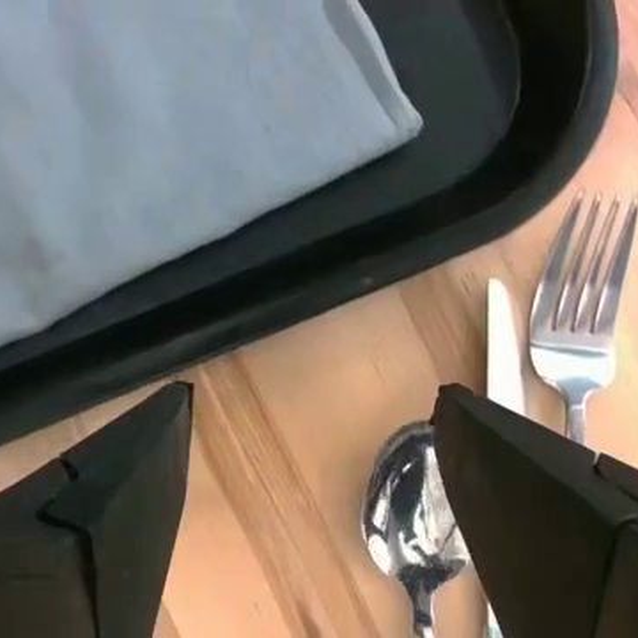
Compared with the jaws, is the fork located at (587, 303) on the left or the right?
Right.
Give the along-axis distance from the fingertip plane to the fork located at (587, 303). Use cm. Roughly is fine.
9cm.
